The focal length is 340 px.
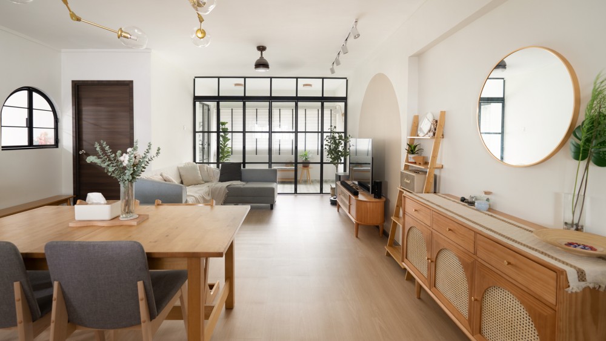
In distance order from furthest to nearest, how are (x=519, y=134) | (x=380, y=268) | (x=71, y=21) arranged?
1. (x=71, y=21)
2. (x=380, y=268)
3. (x=519, y=134)

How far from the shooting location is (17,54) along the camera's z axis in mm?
4777

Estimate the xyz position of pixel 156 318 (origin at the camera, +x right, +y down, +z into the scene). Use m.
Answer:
(-0.74, 0.74, 1.71)

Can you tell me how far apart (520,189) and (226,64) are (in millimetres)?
5792

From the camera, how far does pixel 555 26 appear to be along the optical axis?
204cm

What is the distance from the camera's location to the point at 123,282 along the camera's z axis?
1.60 metres

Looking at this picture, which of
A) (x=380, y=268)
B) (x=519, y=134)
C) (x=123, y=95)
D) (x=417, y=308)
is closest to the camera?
(x=519, y=134)

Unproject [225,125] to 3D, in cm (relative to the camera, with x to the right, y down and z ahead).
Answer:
(-185, -109, 815)

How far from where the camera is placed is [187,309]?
6.28 feet

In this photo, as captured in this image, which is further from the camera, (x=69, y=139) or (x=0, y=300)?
(x=69, y=139)

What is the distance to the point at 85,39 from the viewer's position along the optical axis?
510cm

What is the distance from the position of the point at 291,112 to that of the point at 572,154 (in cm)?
671

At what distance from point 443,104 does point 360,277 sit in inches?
76.4

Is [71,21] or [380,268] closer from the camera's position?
[380,268]

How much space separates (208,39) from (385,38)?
316cm

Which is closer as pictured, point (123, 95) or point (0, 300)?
point (0, 300)

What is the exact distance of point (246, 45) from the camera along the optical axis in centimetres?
536

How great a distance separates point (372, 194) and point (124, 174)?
3.55 meters

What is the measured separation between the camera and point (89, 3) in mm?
3777

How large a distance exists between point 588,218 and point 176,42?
5363 mm

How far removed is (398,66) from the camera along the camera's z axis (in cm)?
447

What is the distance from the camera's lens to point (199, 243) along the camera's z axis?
188 centimetres

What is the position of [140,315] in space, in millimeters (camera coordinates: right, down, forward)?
(-792, 705, 1657)
